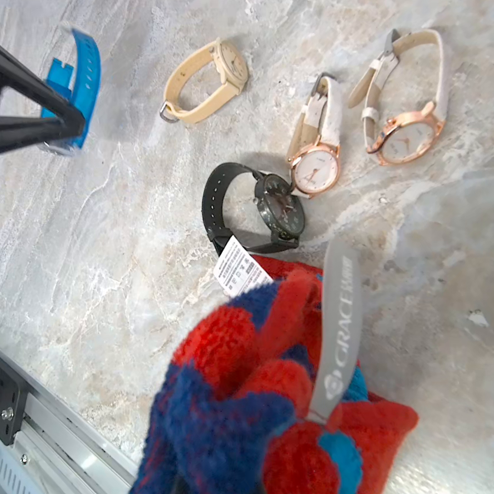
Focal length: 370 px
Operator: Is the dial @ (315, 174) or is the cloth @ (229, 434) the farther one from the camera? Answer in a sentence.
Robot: In terms of distance to the camera, between the dial @ (315, 174) and the cloth @ (229, 434) the larger belongs to the dial.
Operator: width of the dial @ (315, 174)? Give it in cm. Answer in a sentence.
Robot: A grasp on the dial @ (315, 174) requires a jaw opening of about 2.8 centimetres.
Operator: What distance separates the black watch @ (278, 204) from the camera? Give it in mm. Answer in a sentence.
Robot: From the viewpoint of this photo, the black watch @ (278, 204) is 233 millimetres away.
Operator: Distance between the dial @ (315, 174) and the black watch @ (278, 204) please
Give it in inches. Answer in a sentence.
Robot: The distance from the dial @ (315, 174) to the black watch @ (278, 204) is 1.1 inches.
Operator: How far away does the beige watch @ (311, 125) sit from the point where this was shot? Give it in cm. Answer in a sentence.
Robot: Measured from the camera, the beige watch @ (311, 125) is 24.1 centimetres away.
